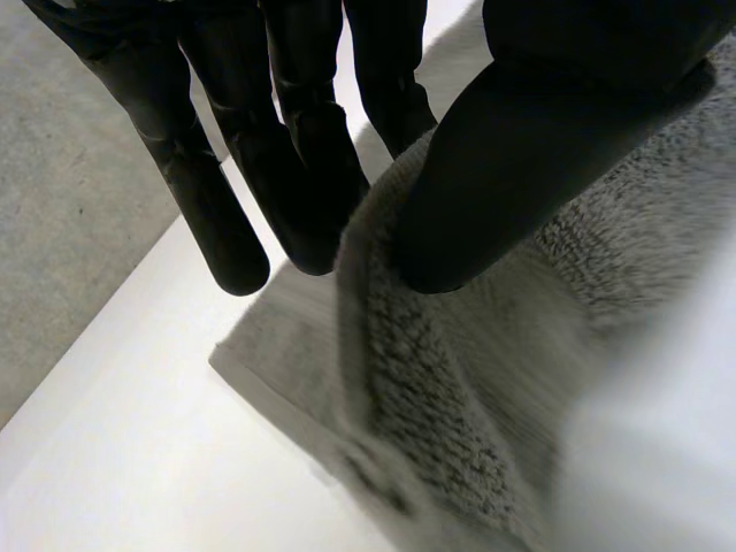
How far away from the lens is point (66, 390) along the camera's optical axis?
538 mm

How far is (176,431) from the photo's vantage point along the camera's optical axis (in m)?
0.362

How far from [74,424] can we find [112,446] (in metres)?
0.105

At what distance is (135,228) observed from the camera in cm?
64.0

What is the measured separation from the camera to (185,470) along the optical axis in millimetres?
328

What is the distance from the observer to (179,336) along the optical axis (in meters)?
0.451

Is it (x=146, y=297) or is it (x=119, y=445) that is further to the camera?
(x=146, y=297)

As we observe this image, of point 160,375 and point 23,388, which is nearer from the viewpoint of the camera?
point 160,375

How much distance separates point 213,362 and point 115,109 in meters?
0.417

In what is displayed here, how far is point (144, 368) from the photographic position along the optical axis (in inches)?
17.95

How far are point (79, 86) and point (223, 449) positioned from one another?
0.516 m

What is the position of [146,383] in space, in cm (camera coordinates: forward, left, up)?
(43.6, 21.6, -10.1)

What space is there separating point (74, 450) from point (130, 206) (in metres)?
0.334

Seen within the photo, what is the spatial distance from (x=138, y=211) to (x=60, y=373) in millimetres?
238

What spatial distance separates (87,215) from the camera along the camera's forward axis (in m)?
0.601

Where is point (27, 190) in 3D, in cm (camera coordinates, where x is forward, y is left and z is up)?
(55.4, 42.4, 11.1)

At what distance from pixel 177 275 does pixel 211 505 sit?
1.055ft

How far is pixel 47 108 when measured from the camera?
1.810ft

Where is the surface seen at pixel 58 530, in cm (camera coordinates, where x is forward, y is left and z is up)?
(37.8, 26.3, -21.2)

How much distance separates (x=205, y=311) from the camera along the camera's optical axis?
452 mm

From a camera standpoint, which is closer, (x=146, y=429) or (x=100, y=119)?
(x=146, y=429)
